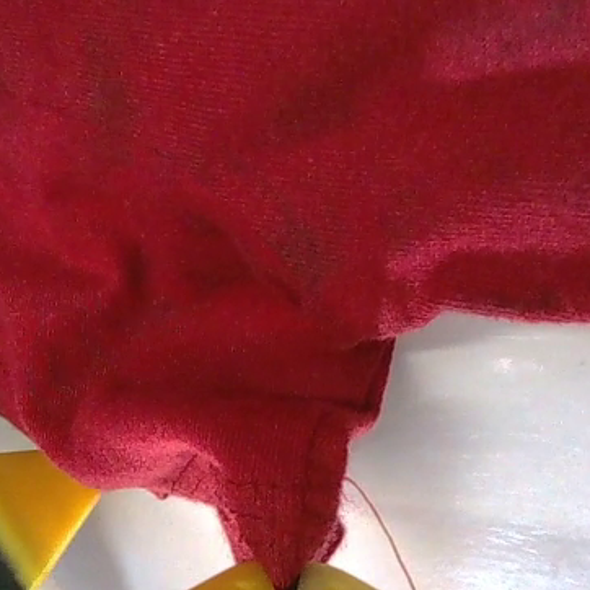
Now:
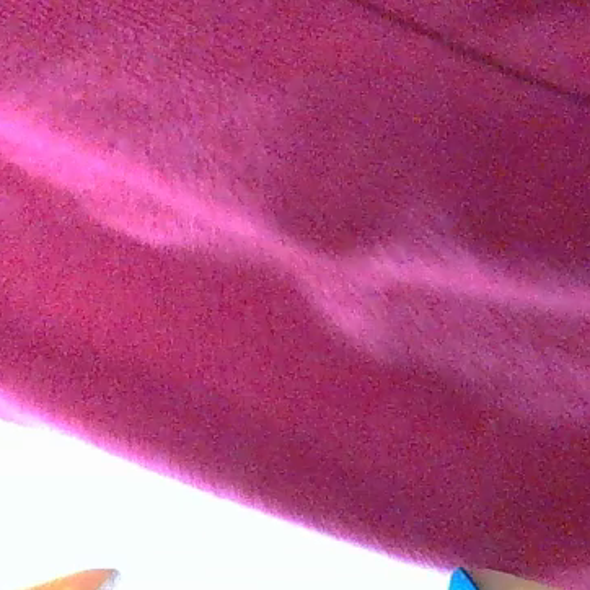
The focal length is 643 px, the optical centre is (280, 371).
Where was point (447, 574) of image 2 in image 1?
moved
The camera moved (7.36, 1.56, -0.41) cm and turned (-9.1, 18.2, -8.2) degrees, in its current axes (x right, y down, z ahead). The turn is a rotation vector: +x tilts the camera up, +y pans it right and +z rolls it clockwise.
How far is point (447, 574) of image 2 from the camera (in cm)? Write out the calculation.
Match in image 1: it moved, so can't triangulate
Depth ≈ 11.2 cm
